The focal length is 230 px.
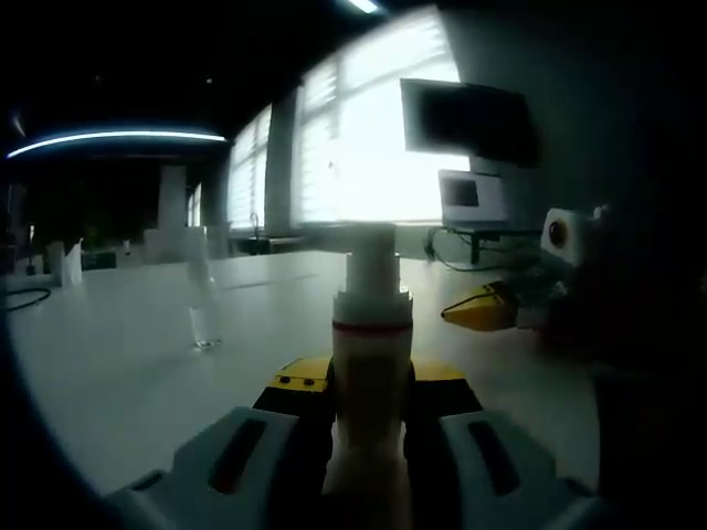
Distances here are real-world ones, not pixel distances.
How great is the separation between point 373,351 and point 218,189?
492.3 cm

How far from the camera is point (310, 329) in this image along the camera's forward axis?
254 mm

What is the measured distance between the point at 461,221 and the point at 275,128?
110.87 inches

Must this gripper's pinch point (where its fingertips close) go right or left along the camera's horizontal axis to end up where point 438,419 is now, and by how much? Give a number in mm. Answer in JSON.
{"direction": "right", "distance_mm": 27}

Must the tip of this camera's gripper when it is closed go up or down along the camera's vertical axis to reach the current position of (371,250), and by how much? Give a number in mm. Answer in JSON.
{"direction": "up", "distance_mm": 53}

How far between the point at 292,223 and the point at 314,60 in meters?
2.19

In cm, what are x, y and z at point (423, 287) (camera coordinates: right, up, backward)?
(12.5, -6.1, -45.1)

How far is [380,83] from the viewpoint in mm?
1602

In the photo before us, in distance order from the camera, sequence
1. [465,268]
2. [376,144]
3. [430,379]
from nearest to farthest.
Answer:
[430,379] < [465,268] < [376,144]

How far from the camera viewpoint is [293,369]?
0.09m

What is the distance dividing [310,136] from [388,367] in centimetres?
256.7

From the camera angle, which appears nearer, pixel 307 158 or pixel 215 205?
pixel 307 158

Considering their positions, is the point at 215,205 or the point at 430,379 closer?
the point at 430,379

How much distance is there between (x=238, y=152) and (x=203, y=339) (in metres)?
4.28

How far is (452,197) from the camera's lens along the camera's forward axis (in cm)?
93.3

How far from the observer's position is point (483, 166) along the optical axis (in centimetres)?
105.4

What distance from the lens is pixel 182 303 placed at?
0.32 metres

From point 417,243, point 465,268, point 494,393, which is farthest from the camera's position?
point 417,243

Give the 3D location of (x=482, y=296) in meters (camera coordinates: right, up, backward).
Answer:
(0.112, -0.037, -0.193)

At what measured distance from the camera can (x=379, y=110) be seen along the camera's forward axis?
5.373 ft

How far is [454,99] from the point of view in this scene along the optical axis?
0.83 m

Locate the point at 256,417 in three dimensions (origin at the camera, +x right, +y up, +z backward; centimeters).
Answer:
(-3.2, -5.0, -5.5)

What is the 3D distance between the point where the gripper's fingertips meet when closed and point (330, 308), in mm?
211

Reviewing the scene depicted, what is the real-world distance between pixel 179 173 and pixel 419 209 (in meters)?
5.17

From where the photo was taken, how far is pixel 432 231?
0.89 meters

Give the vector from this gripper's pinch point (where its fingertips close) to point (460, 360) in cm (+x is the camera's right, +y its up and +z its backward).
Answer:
(8.7, -3.8, -4.9)
